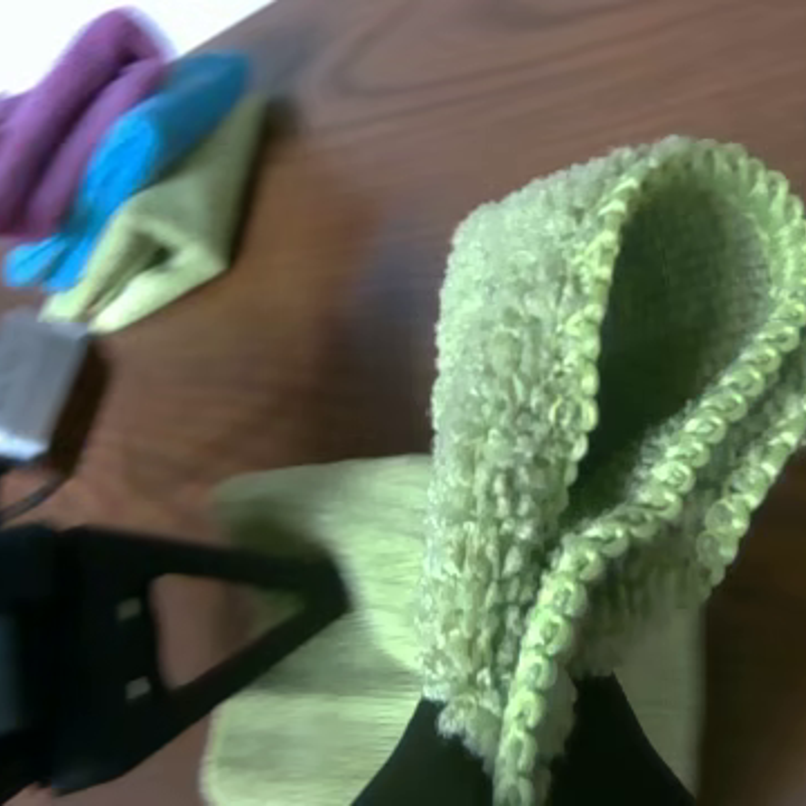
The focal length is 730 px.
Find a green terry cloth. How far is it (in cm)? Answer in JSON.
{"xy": [648, 289], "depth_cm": 10.4}
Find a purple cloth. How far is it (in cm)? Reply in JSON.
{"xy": [12, 144], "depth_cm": 35.5}
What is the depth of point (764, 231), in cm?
9.2
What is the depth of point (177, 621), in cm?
30.7
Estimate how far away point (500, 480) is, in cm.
8.1
